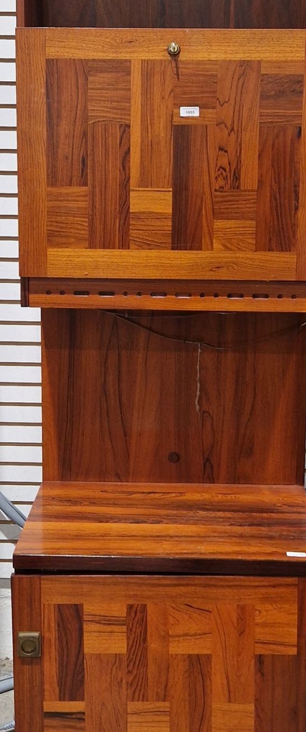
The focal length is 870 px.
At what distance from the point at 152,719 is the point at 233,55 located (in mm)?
1503

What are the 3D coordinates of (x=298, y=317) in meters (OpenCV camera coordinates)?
(0.38, -0.13, 2.28)

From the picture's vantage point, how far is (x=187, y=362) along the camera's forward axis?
7.62ft

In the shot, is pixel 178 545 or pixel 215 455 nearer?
pixel 178 545

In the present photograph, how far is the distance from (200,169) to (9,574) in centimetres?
138

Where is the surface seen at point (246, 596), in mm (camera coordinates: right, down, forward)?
(210, 517, 1974)

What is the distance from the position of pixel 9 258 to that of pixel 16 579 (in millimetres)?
936

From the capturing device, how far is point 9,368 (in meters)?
2.54

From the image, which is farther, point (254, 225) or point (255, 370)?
point (255, 370)

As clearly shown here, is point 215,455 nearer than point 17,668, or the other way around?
point 17,668

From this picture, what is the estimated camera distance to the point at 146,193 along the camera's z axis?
196 cm

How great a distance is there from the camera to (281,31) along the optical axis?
1867 mm

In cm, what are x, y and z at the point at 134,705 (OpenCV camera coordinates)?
(-4, 77, 202)

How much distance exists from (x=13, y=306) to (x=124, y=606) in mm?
937

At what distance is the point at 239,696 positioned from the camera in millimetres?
2007

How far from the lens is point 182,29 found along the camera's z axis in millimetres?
1876

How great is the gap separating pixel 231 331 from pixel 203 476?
1.34 feet

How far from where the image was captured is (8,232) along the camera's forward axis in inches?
97.2

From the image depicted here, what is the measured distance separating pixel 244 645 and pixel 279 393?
668 mm

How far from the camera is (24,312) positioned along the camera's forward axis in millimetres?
2506

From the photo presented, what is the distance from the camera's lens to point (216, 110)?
75.2 inches
